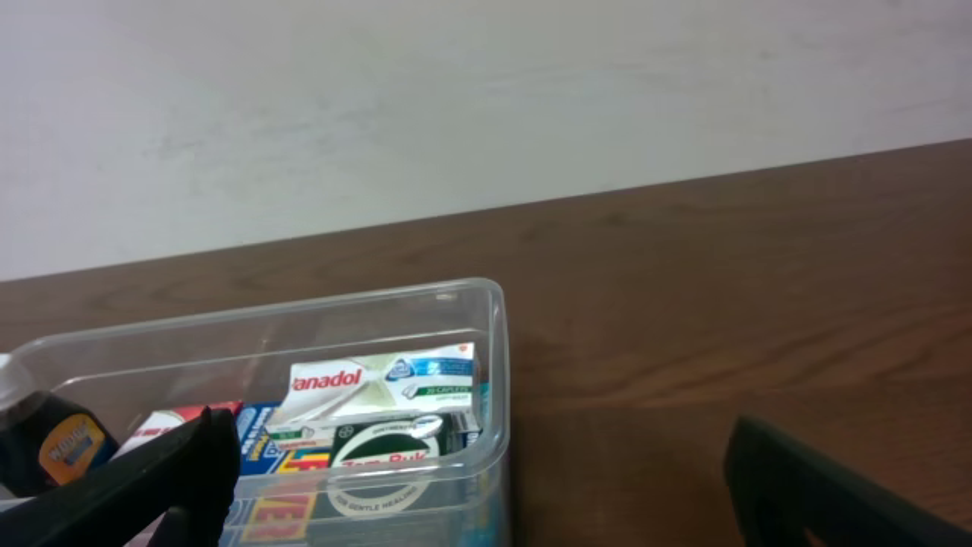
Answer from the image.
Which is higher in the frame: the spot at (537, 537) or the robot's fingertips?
The robot's fingertips.
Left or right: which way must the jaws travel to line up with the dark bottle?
Left.
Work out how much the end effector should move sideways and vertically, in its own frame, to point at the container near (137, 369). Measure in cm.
24.2 cm to the left / 13.3 cm down.
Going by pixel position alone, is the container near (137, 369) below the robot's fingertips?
No.
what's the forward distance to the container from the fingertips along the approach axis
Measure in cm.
Approximately 20.8 cm.
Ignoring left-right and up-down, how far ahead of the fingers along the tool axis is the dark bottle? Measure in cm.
Approximately 16.4 cm.
